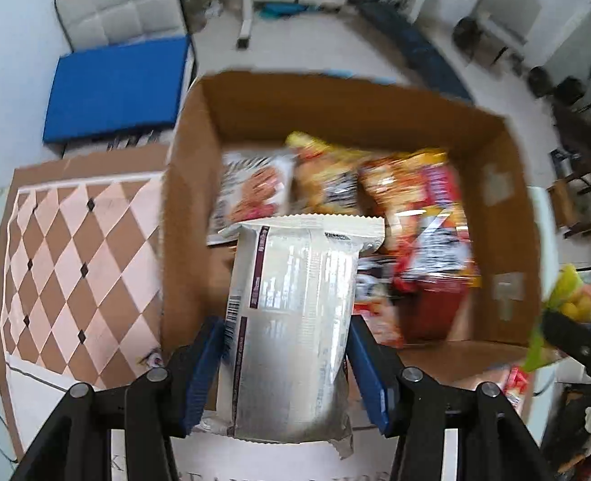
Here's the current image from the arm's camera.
sensor-to-white snack packet located at (292, 324) distance: 10.0 cm
the spot at (231, 446) farther than the spot at (352, 359) by: 13.2 cm
farther-by the spot at (437, 239) vs the spot at (231, 378): 14.7 cm
the spot at (399, 166) camera range: 27.3 cm
